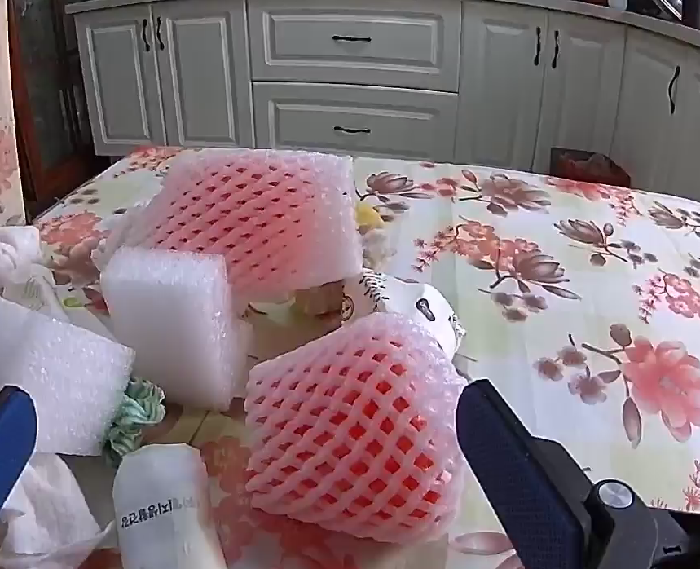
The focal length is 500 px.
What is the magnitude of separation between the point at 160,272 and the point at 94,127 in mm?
2071

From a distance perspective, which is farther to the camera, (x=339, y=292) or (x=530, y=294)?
(x=530, y=294)

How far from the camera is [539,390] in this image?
267mm

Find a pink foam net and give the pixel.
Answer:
(350, 428)

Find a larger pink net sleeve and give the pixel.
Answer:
(261, 217)

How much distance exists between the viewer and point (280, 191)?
9.17 inches

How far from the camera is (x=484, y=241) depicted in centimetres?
40.1

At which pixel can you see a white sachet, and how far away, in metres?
(175, 550), 0.156 metres

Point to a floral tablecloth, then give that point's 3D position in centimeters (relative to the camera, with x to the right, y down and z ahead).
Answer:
(653,330), at (22.0, 3.6, 31.3)

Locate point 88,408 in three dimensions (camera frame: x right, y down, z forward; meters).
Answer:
(-0.103, 0.052, 0.178)

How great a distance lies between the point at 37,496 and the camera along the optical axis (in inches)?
6.09

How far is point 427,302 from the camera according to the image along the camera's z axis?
25.3 cm

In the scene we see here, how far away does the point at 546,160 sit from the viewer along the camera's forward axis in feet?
5.504

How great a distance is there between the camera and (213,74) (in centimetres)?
169.5

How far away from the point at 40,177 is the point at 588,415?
217.3 centimetres

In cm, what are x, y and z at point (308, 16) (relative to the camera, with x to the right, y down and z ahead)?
(-11.0, -90.6, 153.5)

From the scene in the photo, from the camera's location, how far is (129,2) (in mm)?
1553

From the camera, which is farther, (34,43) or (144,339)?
(34,43)

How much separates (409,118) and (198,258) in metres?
1.597

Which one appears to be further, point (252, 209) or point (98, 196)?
point (98, 196)

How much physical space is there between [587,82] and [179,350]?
1.719 metres
